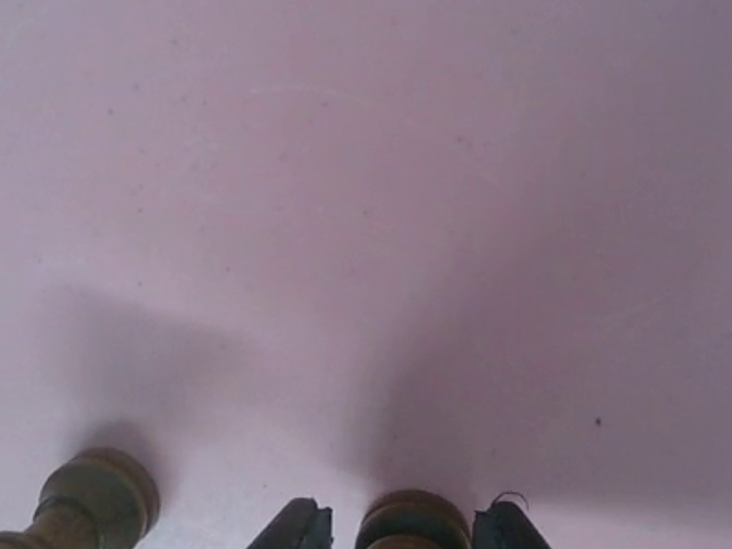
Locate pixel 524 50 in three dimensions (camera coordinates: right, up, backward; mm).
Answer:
(21, 29, -93)

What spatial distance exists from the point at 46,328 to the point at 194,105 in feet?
0.138

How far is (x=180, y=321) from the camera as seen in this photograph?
108mm

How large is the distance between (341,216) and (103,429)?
51 millimetres

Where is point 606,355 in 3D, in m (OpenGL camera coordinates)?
(0.033, -0.011, -0.097)

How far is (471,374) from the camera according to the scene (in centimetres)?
10.1

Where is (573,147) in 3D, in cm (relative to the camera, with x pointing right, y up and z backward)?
(2.7, 1.7, -9.3)

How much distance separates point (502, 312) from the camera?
0.099 metres

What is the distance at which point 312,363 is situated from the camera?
0.345ft

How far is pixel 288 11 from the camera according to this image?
3.85 inches

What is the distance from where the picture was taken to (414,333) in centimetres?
10.2

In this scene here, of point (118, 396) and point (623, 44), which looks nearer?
point (623, 44)

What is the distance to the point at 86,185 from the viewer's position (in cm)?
10.7

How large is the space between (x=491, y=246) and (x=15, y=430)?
0.266 feet

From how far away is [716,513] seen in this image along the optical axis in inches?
3.84

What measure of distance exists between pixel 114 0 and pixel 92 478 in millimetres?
69

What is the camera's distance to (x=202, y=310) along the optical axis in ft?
0.352

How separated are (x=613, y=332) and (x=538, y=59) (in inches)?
1.49

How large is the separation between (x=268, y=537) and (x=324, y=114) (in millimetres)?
55

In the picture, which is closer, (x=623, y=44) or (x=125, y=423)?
(x=623, y=44)
